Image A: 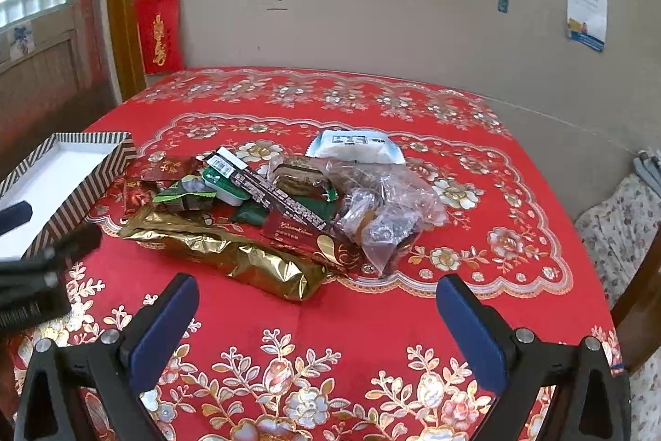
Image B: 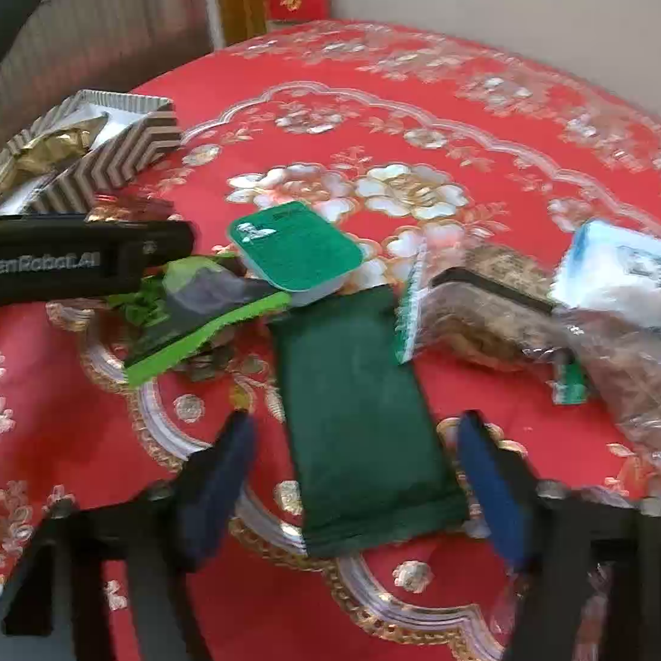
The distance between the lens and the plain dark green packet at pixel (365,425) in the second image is 118 mm.
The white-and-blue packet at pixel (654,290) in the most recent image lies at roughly 84 mm from the camera.
